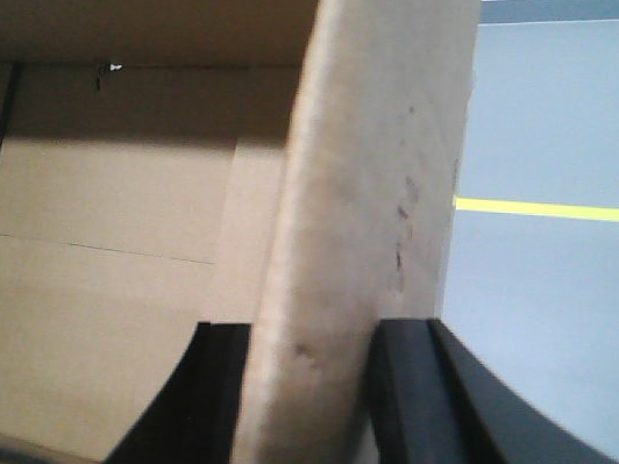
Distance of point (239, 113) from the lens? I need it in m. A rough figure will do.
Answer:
0.37 metres
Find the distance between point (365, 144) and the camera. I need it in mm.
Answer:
99 millimetres
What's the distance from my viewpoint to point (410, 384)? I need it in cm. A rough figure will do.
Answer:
9 centimetres
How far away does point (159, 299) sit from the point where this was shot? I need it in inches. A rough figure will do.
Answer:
14 inches
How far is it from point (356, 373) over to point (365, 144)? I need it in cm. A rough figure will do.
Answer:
4 centimetres
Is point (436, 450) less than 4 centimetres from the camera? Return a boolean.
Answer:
False
